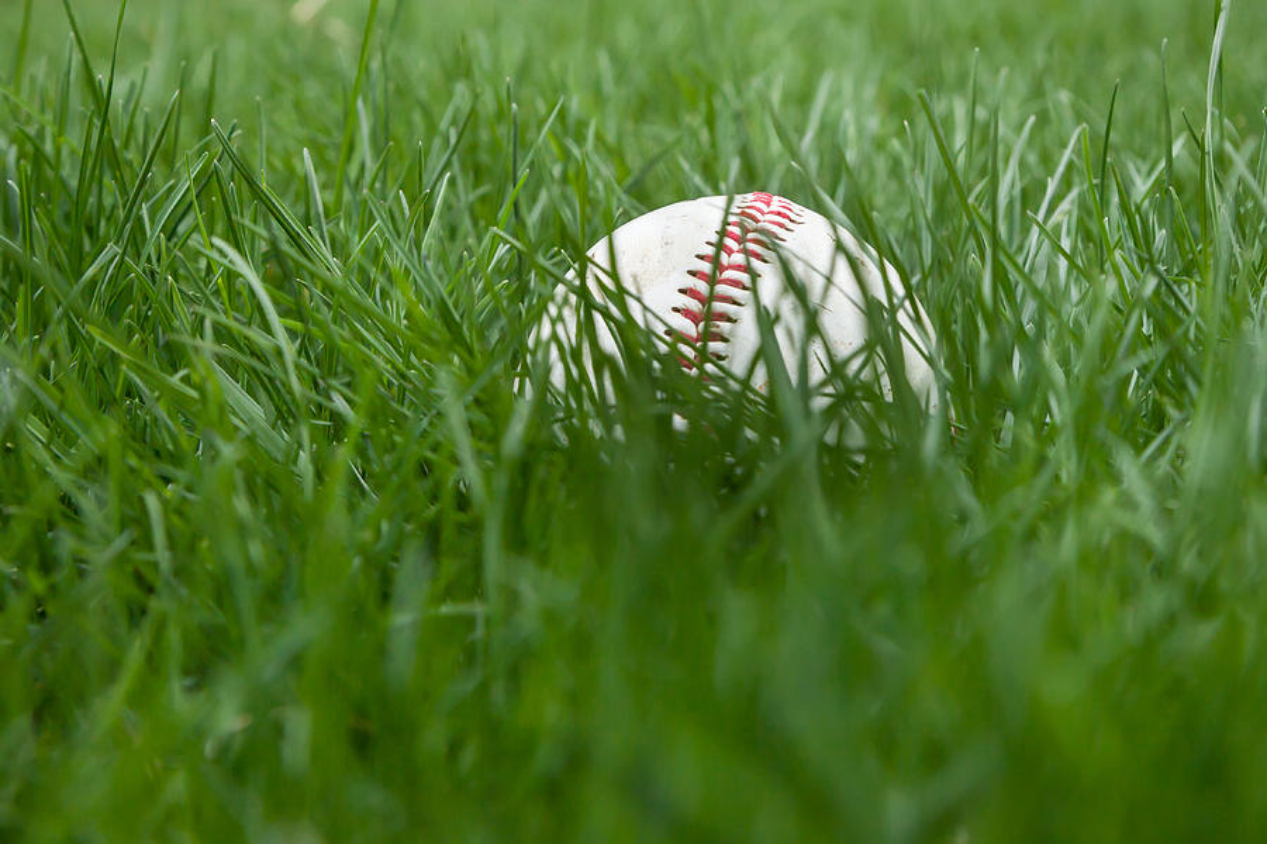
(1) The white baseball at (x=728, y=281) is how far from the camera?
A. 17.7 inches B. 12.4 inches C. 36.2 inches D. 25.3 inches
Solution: B
